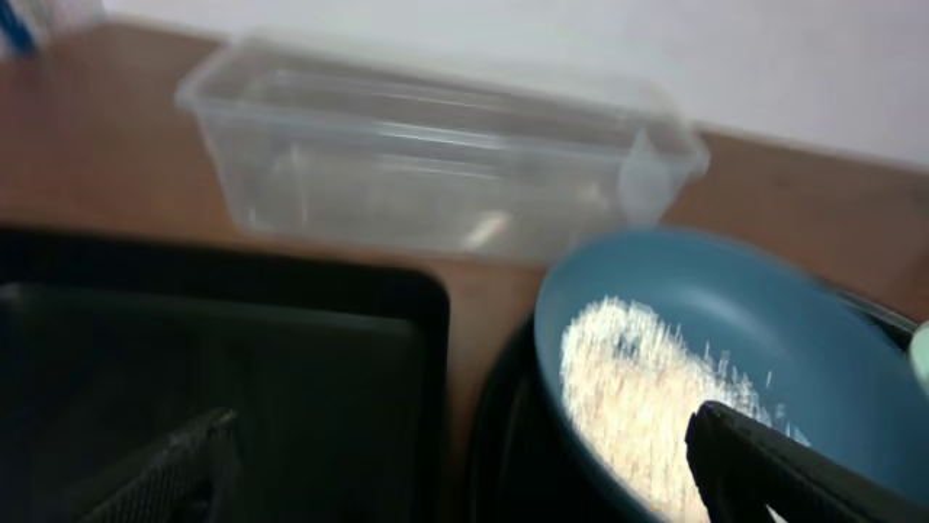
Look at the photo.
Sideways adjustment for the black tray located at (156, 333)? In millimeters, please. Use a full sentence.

The left/right displacement of the black tray located at (156, 333) relative to the tool tip is 172 mm left.

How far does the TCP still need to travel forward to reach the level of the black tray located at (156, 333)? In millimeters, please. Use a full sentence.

In the pointing direction, the distance still to close between the jaws and the black tray located at (156, 333) is 144 mm.

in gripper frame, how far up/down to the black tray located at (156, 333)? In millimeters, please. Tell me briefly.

Shift 77 mm down.

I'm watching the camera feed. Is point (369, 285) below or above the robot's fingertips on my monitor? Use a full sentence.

Point (369, 285) appears above the robot's fingertips in the photo.

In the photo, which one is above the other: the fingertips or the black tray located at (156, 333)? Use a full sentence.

In the photo, the black tray located at (156, 333) is above the fingertips.

